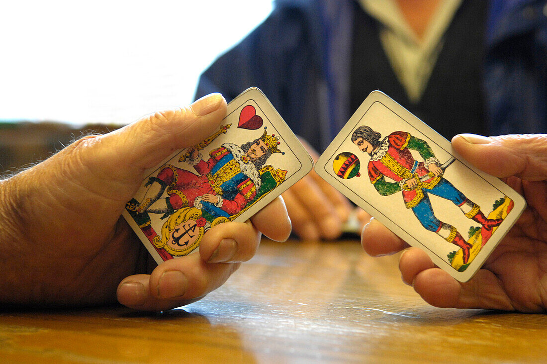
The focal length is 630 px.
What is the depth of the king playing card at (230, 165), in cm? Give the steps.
Edges: (138, 237), (286, 124)
Real size ≈ 9.2 cm
Size in pixels = √((286 − 138)² + (237 − 124)²) = 186 px
Depth = focal length × real size ÷ size in pixels = 630 × 9.2 ÷ 186 = 31.2 cm
